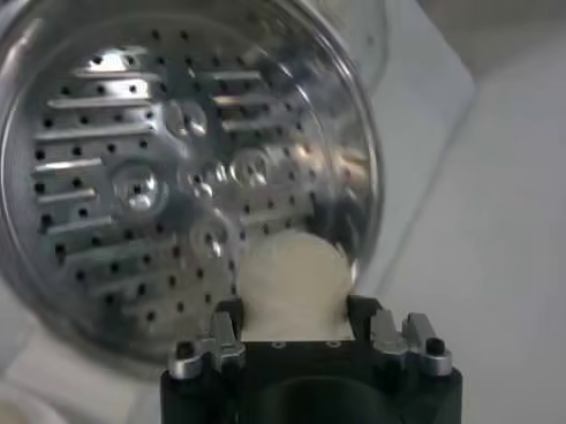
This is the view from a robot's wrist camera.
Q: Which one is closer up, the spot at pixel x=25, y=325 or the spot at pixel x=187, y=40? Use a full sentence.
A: In the depth comparison of the spot at pixel x=25, y=325 and the spot at pixel x=187, y=40, the closer one is the spot at pixel x=187, y=40.
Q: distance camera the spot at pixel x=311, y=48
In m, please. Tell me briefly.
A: The spot at pixel x=311, y=48 sits 0.336 m from the camera.
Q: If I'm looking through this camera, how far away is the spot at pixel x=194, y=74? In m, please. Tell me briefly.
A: The depth of the spot at pixel x=194, y=74 is 0.331 m.
